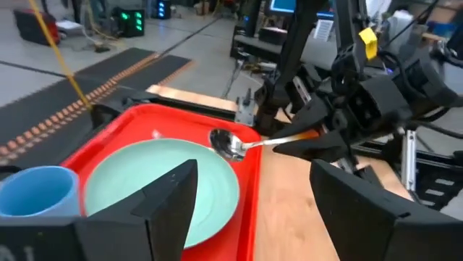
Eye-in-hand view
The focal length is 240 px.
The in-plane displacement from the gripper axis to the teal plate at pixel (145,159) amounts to 18.5 centimeters to the left and 15.2 centimeters down.
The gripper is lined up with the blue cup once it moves 25.6 centimeters to the left and 11.5 centimeters down.
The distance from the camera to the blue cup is 29.4 centimeters.
